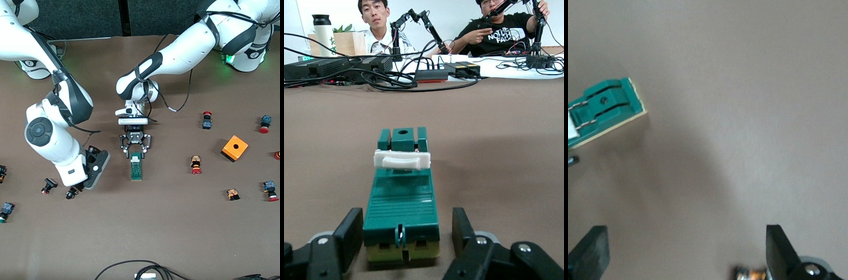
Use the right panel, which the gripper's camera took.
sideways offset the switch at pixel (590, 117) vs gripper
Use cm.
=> 11.4 cm left.
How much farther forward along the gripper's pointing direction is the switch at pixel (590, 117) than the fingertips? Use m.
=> 0.155 m.
